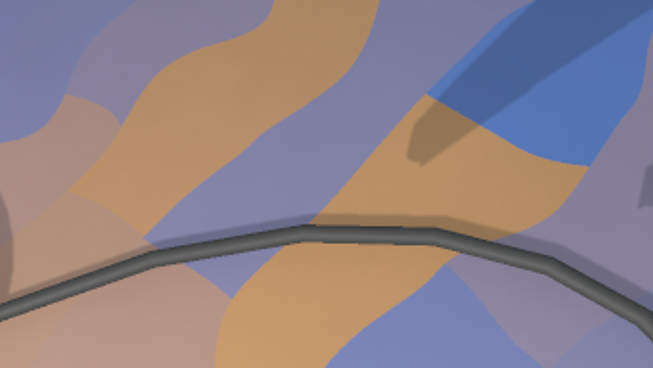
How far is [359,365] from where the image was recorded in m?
0.257

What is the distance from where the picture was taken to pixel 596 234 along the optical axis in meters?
0.270

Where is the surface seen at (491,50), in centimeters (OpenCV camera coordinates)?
(6.0, -4.9, 30.7)

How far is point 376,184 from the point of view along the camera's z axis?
0.287 metres

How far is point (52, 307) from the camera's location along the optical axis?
27.8 cm

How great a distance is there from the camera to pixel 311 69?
1.026ft

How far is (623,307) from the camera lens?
25.2 cm

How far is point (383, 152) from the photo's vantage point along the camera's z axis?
292mm

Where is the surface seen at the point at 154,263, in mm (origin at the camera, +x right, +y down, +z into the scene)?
(-61, 28, 276)

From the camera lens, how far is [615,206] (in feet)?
0.898

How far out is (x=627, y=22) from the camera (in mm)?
306

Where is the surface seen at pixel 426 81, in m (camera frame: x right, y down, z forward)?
(0.036, -0.038, 0.304)
